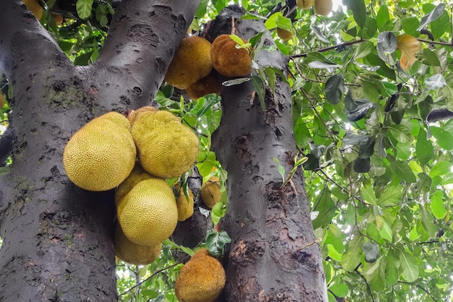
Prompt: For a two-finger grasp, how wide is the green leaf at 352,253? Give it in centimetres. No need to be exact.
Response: about 7 centimetres

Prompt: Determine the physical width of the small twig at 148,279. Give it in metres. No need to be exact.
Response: about 0.01 metres

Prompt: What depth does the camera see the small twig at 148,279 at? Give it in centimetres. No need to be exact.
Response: about 291 centimetres

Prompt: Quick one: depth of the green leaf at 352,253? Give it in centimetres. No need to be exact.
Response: about 267 centimetres

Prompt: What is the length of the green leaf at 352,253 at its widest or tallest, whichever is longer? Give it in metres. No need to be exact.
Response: about 0.16 metres

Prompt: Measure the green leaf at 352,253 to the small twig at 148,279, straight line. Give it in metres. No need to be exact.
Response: about 0.91 metres

